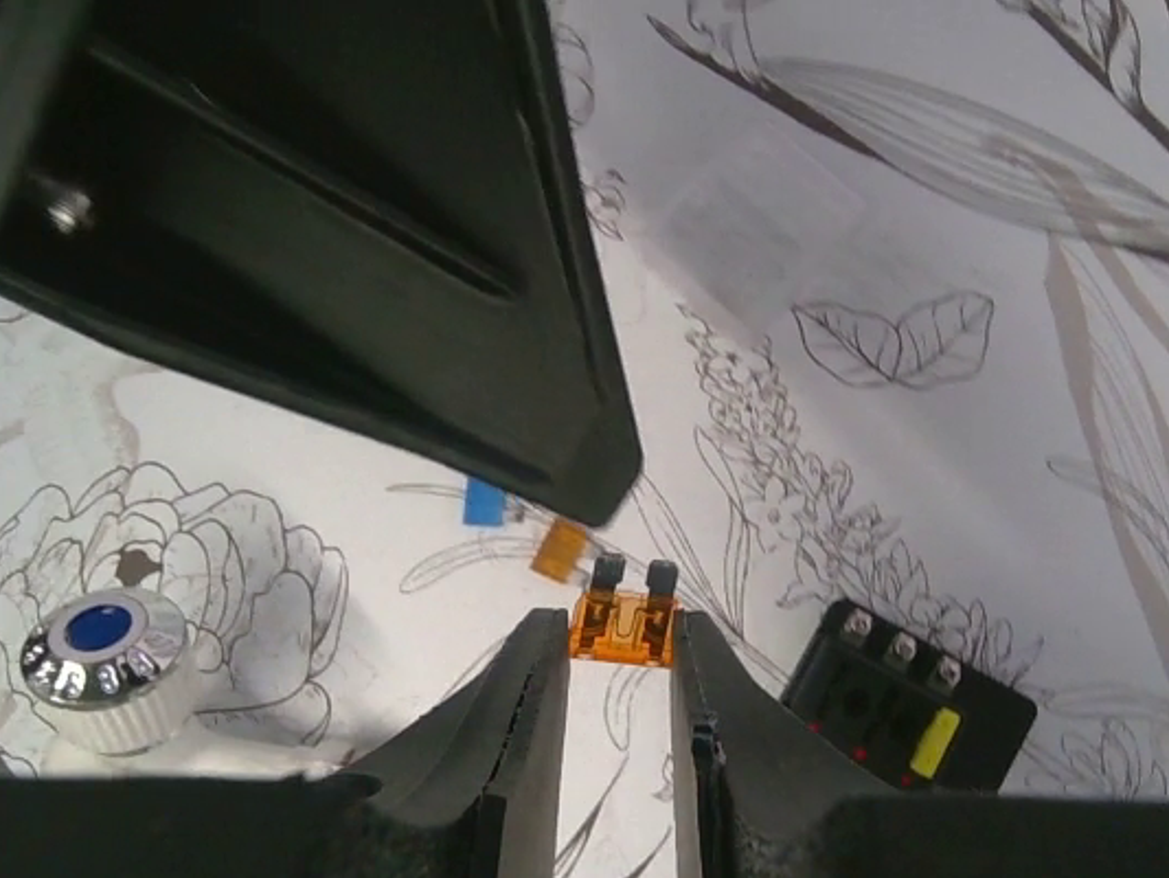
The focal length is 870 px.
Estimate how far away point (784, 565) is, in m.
0.277
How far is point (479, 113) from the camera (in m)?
0.093
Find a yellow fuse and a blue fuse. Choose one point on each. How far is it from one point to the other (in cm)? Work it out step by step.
Yellow fuse: at (944, 725), depth ≈ 24.1 cm
Blue fuse: at (477, 510), depth ≈ 28.2 cm
Offset across the image ≈ 15.1 cm
Depth offset = 28.2 - 24.1 = 4.1 cm
Total distance = sqrt(offset across the image^2 + depth offset^2) = sqrt(15.1^2 + 4.1^2) = 15.6 cm
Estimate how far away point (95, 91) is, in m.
0.080
